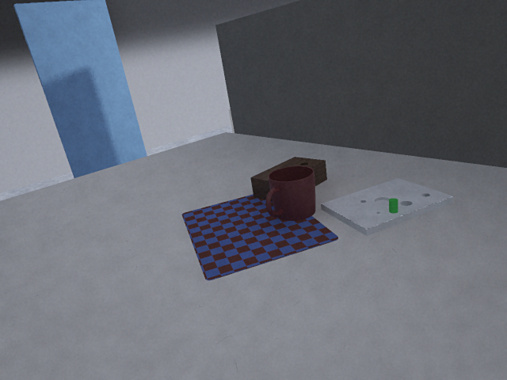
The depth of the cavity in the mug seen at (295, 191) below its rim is 8.6 centimeters.
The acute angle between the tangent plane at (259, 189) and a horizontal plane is 90 degrees.
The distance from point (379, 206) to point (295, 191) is 16.8 centimeters.
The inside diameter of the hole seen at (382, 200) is 3.1 centimeters.
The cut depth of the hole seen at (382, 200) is 0.6 centimeters.
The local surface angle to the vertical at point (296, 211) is 5 degrees.
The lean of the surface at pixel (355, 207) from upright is 90 degrees.
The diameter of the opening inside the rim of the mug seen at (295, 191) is 9.1 centimeters.
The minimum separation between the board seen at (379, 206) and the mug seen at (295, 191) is 1.1 centimeters.
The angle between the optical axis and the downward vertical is 69 degrees.
